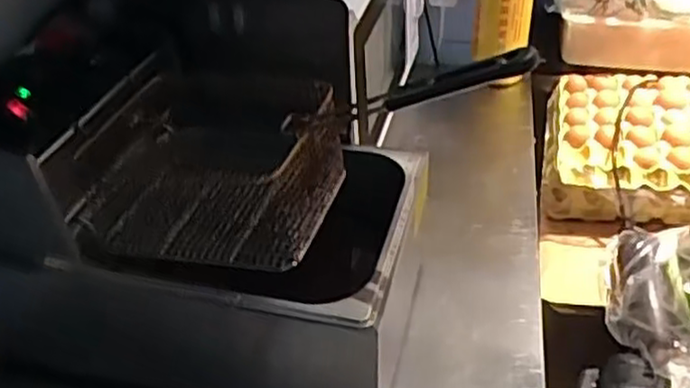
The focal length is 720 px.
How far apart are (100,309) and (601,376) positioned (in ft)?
1.979

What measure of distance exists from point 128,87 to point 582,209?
0.714 m

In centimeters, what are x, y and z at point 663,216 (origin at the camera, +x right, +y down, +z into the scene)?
(46.5, 3.2, 104.9)

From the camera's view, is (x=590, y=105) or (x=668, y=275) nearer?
(x=668, y=275)

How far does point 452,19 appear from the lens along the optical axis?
1164 mm

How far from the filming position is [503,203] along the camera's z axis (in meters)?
1.014

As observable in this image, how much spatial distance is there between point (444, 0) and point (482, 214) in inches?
14.29

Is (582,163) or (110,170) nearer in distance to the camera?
(110,170)

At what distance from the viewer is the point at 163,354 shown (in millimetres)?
683

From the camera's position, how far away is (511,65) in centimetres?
53.5

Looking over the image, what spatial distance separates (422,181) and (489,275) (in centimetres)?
15.5

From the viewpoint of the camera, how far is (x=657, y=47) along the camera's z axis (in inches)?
46.34

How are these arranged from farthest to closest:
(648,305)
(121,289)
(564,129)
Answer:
(564,129), (648,305), (121,289)

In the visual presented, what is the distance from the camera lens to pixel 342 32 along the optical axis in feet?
2.453

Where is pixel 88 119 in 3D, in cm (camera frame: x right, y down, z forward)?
(-23.6, -6.9, 66.1)

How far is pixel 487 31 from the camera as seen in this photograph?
45.85 inches

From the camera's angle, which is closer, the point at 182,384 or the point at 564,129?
the point at 182,384

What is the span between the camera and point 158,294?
24.98 inches

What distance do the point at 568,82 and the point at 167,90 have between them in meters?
0.687

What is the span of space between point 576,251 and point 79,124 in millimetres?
715

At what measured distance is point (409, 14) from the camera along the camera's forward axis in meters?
1.146

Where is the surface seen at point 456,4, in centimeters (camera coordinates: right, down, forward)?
(17.7, -30.1, 113.7)

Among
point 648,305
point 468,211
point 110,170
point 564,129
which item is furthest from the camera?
point 564,129
